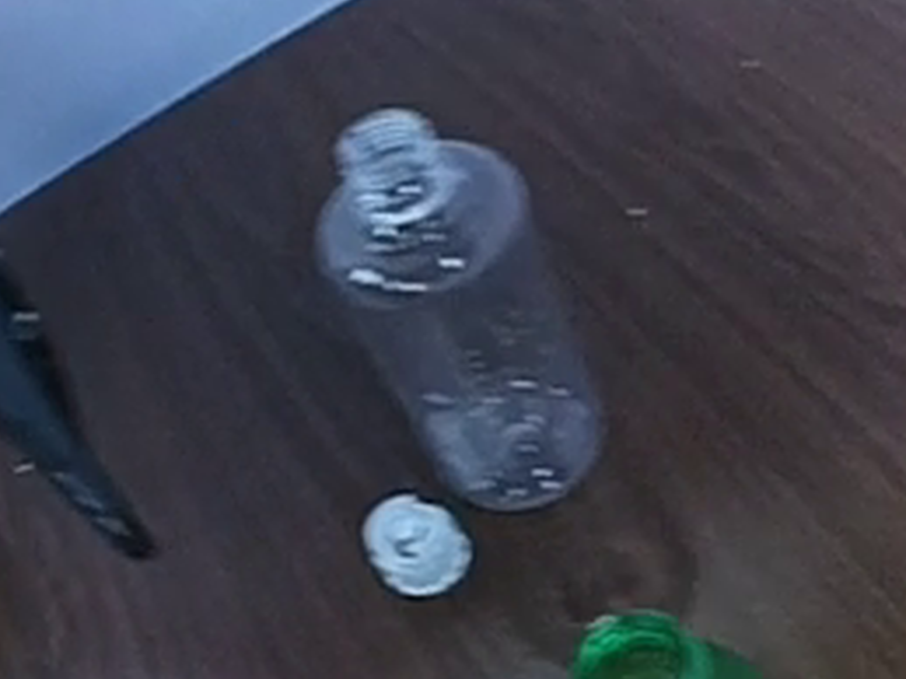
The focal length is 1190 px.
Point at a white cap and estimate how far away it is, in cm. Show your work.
Location: (414, 547)
Edge pixels: (376, 505), (457, 587)
Apparent size = √((457 − 376)² + (587 − 505)²) = 115 px
Real size ≈ 4.4 cm
Distance from the camera = focal length × real size / apparent size = 1190 × 4.4 / 115 = 45.5 cm
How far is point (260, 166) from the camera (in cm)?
63.8
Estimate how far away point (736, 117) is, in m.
0.56
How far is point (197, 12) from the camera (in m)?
0.73
